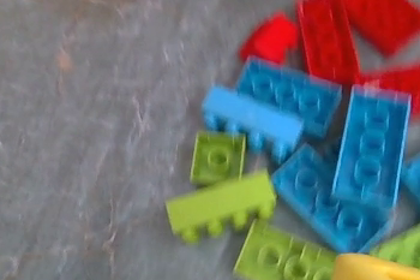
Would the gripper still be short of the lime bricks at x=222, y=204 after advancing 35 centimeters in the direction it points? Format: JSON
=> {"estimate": false}
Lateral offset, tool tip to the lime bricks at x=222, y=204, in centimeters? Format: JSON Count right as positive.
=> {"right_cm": 3.8}
